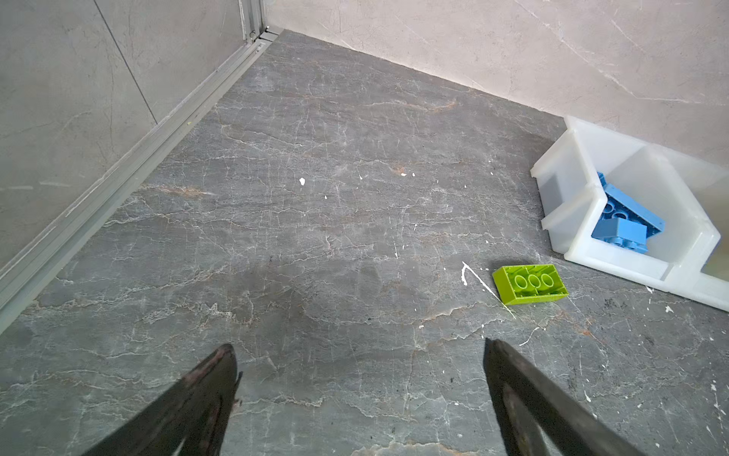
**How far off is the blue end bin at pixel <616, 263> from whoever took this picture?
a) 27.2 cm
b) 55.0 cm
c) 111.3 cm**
a)

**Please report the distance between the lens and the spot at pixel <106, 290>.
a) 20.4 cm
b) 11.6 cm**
a)

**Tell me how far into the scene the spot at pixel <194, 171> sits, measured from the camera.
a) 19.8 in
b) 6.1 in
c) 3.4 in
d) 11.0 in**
d)

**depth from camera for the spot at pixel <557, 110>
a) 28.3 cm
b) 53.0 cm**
b)

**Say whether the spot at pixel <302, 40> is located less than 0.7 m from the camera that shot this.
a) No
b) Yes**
b)

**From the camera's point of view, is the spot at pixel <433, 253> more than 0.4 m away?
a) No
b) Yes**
a)

